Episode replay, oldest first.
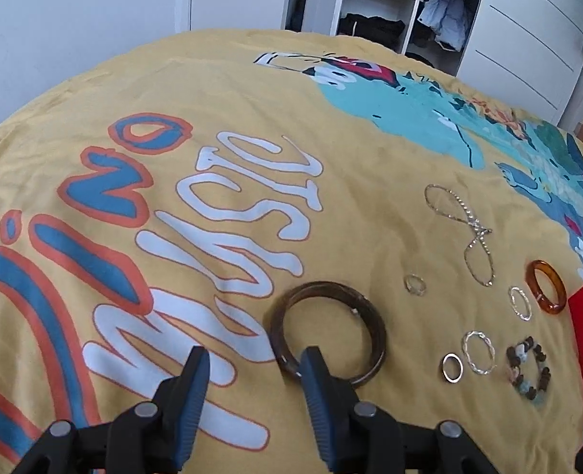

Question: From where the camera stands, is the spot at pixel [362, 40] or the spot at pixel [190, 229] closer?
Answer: the spot at pixel [190, 229]

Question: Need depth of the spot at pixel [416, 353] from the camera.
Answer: roughly 17.7 centimeters

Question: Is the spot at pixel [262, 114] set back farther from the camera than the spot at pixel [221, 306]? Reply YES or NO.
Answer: YES

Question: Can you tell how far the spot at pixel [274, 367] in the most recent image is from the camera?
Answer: roughly 14.9 centimeters

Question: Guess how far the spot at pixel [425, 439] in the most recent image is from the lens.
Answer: roughly 6.5 centimeters

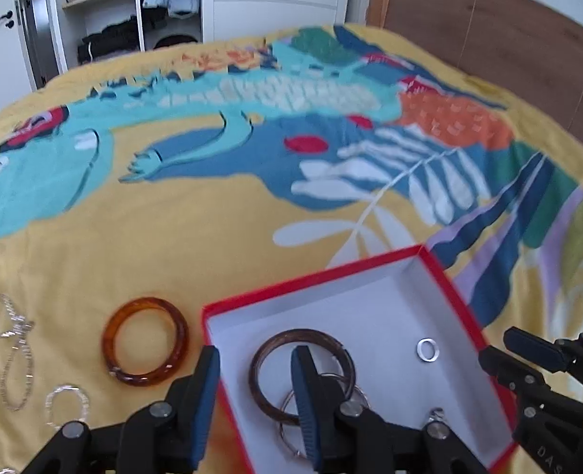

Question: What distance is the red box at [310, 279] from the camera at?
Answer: roughly 21.8 centimeters

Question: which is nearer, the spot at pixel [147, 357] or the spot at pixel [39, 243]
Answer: the spot at pixel [147, 357]

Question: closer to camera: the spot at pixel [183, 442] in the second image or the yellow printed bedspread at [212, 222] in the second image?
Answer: the spot at pixel [183, 442] in the second image

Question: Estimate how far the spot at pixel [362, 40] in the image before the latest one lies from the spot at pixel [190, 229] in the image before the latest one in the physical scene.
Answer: roughly 109.2 centimeters

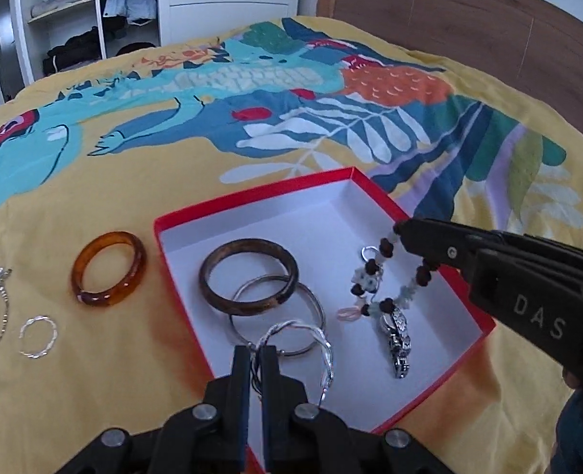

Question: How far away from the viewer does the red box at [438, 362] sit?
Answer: roughly 20.1 centimeters

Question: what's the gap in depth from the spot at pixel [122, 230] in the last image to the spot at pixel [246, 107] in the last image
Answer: roughly 21.8 centimeters

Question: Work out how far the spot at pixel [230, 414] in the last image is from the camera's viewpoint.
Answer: roughly 7.1 centimeters

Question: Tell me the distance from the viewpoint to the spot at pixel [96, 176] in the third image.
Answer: roughly 30.0 centimeters

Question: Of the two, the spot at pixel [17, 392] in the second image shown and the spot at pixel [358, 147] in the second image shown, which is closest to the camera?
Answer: the spot at pixel [17, 392] in the second image shown

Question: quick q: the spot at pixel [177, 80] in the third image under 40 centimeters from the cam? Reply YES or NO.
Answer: NO

